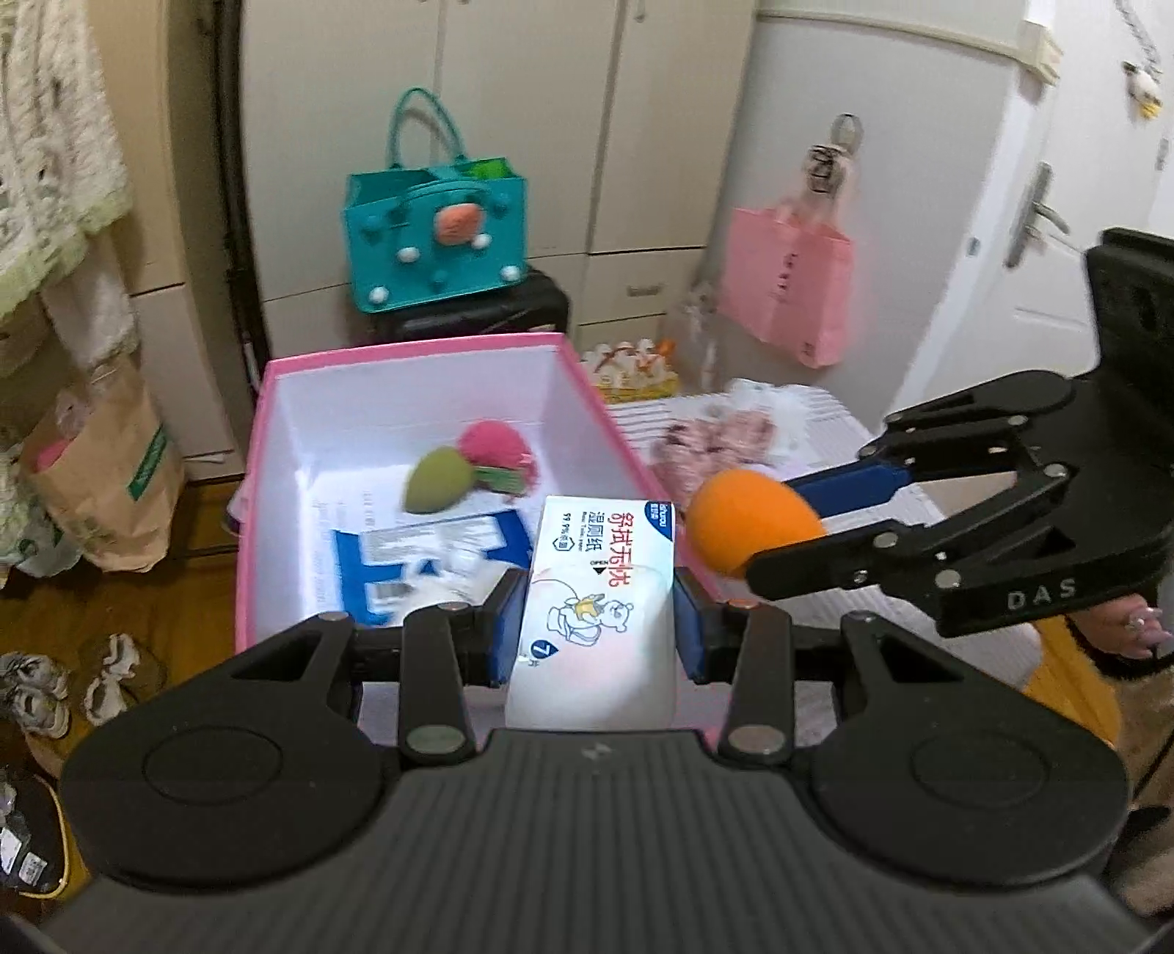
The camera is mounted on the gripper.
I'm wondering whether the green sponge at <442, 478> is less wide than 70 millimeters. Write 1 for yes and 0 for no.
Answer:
1
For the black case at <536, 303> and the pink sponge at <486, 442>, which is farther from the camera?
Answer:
The black case.
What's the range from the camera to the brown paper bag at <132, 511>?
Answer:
732 millimeters.
